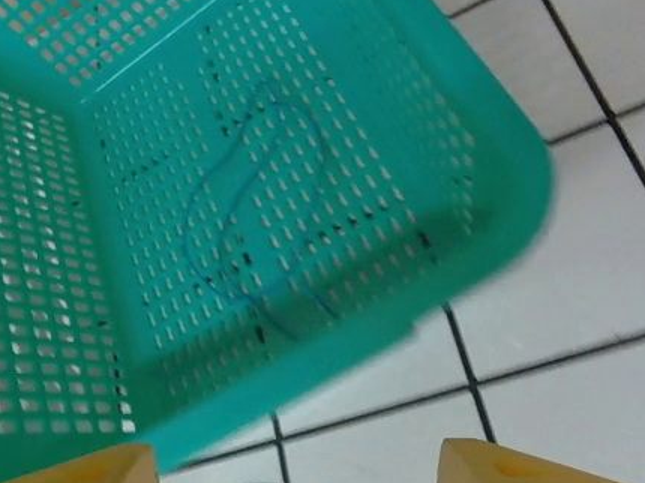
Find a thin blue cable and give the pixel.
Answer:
(231, 216)

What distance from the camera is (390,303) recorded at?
0.184m

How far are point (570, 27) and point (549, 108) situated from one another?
0.047m

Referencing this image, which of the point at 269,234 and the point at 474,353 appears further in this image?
the point at 269,234

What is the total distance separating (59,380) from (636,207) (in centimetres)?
28.6

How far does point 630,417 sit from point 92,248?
1.007 ft

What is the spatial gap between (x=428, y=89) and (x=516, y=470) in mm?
170

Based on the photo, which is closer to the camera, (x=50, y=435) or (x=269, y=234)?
(x=50, y=435)

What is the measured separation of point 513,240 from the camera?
17.7 cm

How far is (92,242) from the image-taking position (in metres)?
0.374

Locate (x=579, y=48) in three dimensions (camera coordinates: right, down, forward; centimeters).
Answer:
(12.8, -9.6, 30.5)

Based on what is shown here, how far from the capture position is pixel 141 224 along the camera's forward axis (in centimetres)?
37.9

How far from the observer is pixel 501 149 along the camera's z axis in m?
0.189

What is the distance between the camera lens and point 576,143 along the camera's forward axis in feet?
0.946

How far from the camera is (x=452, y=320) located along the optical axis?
28.2 centimetres

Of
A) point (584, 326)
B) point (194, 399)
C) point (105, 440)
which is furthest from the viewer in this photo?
point (194, 399)

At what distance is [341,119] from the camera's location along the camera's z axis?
0.343 m

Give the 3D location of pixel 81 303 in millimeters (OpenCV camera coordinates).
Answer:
(-141, 36, 336)
